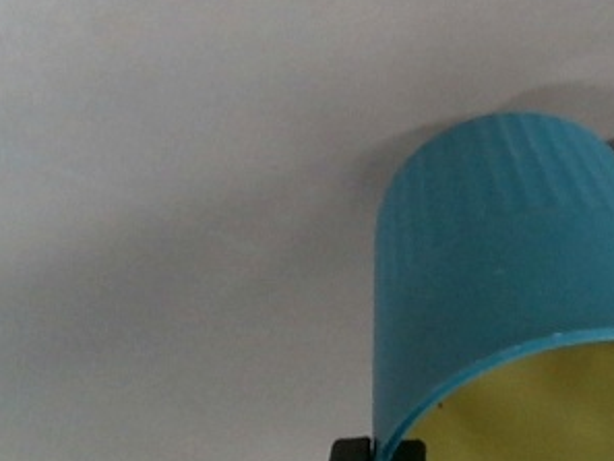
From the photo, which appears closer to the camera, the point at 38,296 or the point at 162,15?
the point at 162,15

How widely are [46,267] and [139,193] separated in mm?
50

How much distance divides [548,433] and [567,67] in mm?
105

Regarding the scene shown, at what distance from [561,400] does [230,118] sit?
0.134m

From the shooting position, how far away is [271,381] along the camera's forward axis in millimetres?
301

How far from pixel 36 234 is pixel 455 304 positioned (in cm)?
19.3

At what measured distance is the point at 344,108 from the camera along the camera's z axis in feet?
0.827

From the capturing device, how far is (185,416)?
31.8cm

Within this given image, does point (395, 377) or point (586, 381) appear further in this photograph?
point (586, 381)

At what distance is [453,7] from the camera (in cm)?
23.1

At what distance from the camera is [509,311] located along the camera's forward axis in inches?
5.55

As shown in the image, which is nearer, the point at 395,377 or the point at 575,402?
the point at 395,377

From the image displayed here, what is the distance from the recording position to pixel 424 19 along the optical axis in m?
0.235

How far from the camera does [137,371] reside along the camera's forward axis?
31.4 cm

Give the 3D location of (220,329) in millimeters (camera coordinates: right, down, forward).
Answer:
(-30, 35, 297)

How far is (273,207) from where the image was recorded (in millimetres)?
271

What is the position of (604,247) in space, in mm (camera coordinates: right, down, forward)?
(59, 3, 153)

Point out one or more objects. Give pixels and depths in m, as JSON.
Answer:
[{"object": "cup", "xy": [561, 315], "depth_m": 0.135}]
